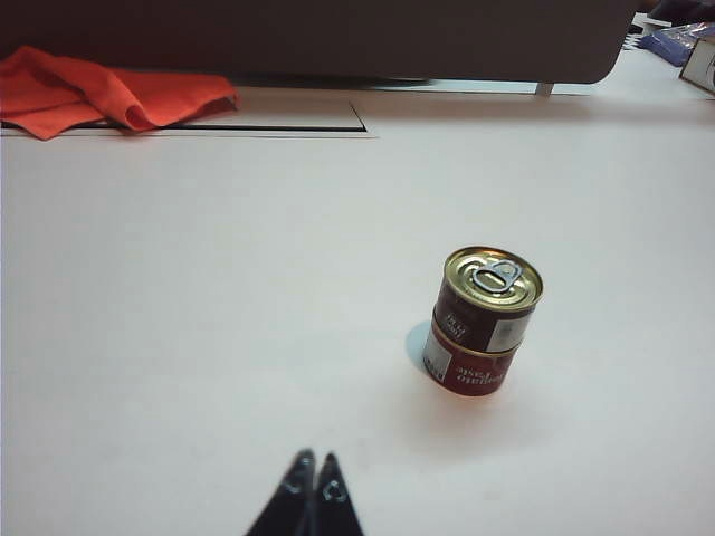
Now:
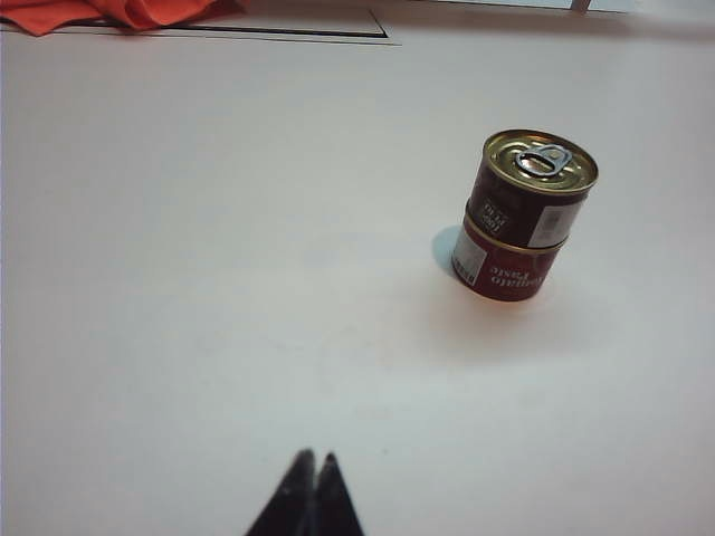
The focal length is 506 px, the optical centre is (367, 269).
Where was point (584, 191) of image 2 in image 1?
[531, 307]
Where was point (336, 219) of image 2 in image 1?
[318, 318]
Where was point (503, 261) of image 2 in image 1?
[466, 363]
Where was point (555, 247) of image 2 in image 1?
[511, 350]
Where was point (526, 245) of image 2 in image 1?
[485, 350]
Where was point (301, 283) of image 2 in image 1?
[284, 385]
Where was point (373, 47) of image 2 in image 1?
[354, 141]
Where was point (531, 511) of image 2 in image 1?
out of view
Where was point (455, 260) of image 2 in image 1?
[426, 358]
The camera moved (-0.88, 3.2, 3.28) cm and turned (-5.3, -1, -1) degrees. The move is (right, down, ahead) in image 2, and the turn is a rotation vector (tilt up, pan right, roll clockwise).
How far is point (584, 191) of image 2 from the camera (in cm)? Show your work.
Same point in image 1: (531, 307)
Lens distortion: small
With the camera's turn undone = (531, 307) rotated by (5.3, 1, 1) degrees = (540, 263)
Shift in y = 263 - 191 = 72 px
Pixels from centre = 263 - 269 = -6 px
Depth = (focal length * move down - pixels from centre * move ahead) / shift = (506 * 3.2 - (-6) * 3.28) / 72 = (1619.2 - (-19.68)) / 72 = 1638.88 / 72 = 22.8 cm
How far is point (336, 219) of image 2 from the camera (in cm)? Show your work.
Same point in image 1: (318, 318)
Lens distortion: small
With the camera's turn undone = (318, 318) rotated by (5.3, 1, 1) degrees = (327, 270)
Shift in y = 270 - 219 = 51 px
Pixels from centre = 270 - 269 = 1 px
Depth = (focal length * move down - pixels from centre * move ahead) / shift = (506 * 3.2 - 1 * 3.28) / 51 = (1619.2 - 3.28) / 51 = 1615.92 / 51 = 31.7 cm
